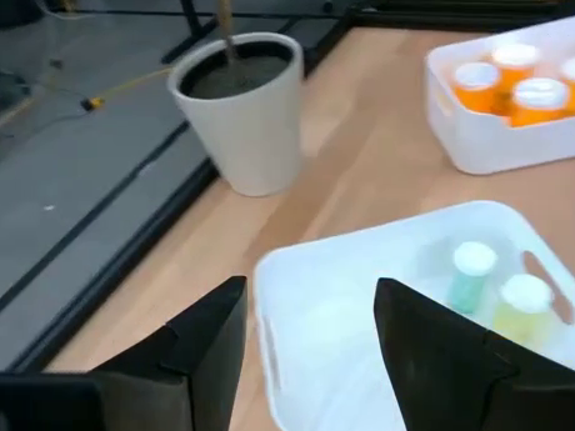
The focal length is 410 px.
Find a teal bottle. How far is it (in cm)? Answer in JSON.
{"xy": [470, 275], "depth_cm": 29.0}
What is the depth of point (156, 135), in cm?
223.6
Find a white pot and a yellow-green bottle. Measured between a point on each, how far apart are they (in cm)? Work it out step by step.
White pot: pixel (241, 113), depth ≈ 37.4 cm
Yellow-green bottle: pixel (524, 307), depth ≈ 26.3 cm
Difference across the image ≈ 25.1 cm
Depth difference = 37.4 - 26.3 = 11.1 cm
Straight-line distance = √(difference across the image² + depth difference²) = √(25.1² + 11.1²) = 27.4 cm
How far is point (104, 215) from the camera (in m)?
1.871
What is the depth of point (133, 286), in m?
0.423
